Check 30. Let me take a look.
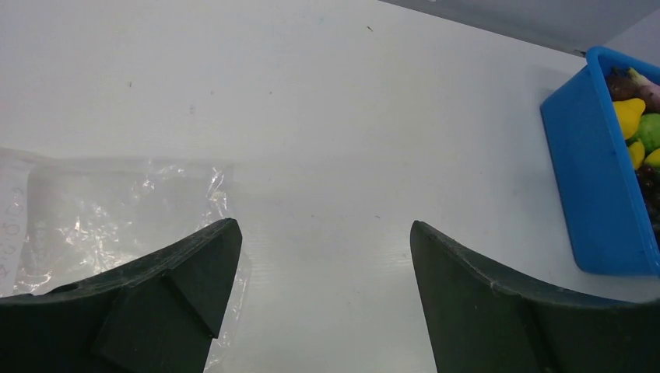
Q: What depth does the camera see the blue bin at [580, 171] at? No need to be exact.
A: Roughly 0.55 metres
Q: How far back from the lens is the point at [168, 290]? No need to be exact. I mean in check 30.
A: Roughly 0.09 metres
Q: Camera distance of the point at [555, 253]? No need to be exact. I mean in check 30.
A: Roughly 0.54 metres
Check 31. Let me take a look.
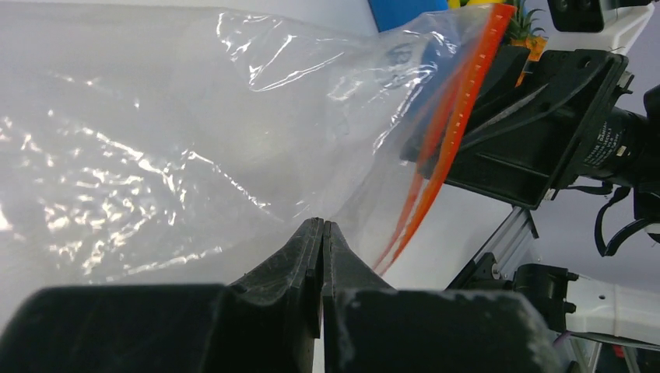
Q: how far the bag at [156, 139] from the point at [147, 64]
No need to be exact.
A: Roughly 0.07 metres
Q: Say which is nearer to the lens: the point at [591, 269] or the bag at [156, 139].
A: The bag at [156, 139]
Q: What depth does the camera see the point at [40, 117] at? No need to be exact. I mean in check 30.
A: Roughly 0.35 metres
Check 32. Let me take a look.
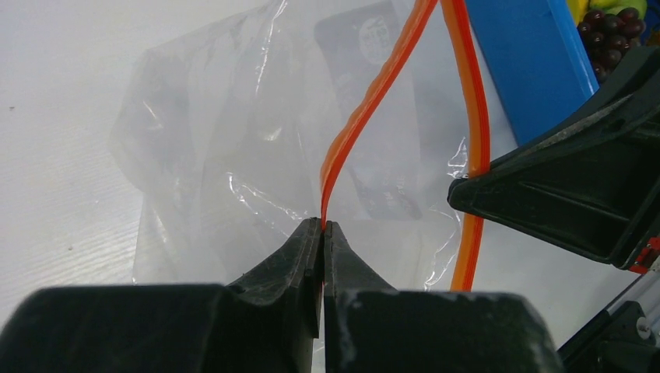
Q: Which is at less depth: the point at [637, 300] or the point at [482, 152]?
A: The point at [482, 152]
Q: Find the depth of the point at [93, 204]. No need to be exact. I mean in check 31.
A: Roughly 0.27 metres
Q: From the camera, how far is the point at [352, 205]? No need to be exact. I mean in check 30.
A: Roughly 0.44 metres
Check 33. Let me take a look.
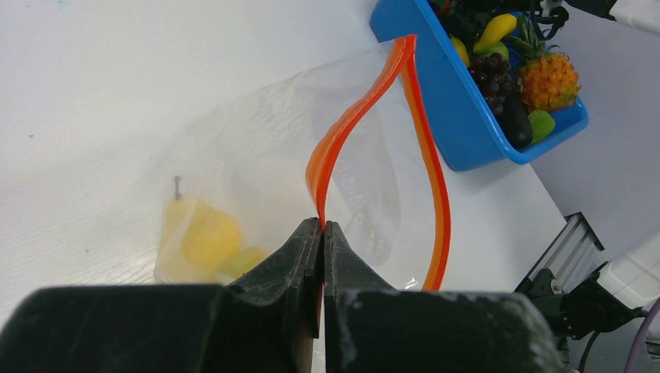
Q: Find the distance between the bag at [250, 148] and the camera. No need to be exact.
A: Roughly 0.42 metres
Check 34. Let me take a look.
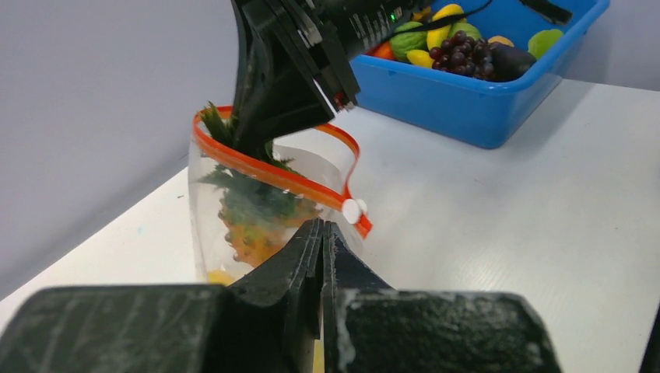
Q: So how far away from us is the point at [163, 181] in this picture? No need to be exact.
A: Roughly 0.66 metres
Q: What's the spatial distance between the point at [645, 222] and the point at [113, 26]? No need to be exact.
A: Roughly 0.79 metres
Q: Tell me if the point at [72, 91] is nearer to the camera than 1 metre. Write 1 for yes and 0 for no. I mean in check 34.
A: 1
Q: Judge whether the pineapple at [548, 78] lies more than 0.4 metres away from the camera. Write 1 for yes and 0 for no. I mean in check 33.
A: 1
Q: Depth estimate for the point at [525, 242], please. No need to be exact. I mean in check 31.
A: Roughly 0.74 metres
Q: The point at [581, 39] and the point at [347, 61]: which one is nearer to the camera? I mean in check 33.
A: The point at [347, 61]
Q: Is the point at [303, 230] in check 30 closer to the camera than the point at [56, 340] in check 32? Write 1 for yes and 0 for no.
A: 0
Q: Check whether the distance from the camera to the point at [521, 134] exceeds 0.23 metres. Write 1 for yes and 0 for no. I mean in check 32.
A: 1
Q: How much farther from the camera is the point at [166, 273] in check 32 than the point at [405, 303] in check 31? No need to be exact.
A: 0.26 metres
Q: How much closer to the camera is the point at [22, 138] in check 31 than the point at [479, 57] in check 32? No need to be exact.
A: 0.21 metres
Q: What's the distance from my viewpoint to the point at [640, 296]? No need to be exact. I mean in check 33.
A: Roughly 0.43 metres
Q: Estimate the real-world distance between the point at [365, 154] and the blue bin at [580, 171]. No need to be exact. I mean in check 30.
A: Roughly 0.37 metres
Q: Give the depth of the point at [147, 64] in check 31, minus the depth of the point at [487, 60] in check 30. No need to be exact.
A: -0.34 metres
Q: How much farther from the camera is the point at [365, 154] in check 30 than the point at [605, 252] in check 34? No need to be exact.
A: 0.11 metres
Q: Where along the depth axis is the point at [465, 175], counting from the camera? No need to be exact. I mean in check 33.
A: Roughly 0.60 metres
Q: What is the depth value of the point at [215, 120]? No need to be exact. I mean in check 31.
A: Roughly 0.33 metres
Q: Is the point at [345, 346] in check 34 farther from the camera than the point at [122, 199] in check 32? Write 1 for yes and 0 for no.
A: 0
